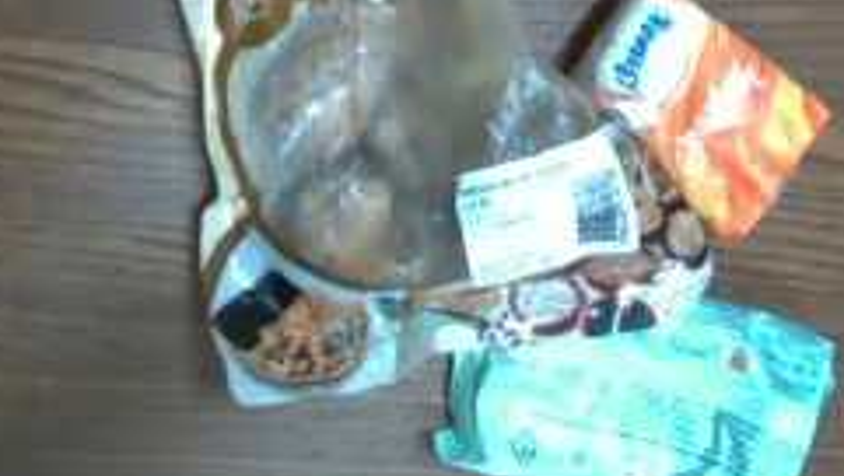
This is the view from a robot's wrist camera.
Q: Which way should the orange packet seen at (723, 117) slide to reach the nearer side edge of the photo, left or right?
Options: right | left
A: right
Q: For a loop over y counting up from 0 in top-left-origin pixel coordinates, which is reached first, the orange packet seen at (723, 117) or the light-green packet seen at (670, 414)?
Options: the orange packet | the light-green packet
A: the orange packet
